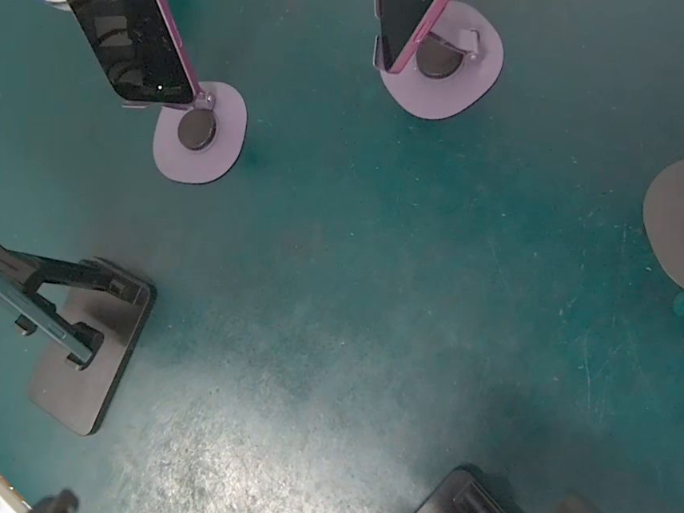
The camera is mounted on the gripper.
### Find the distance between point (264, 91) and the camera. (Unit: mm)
429 mm

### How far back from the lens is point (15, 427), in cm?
42.2 cm

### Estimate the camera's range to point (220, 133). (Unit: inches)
16.8 in

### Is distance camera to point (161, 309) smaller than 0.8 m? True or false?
True

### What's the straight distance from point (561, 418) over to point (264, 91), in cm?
30.2 cm

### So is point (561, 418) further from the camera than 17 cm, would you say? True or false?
True

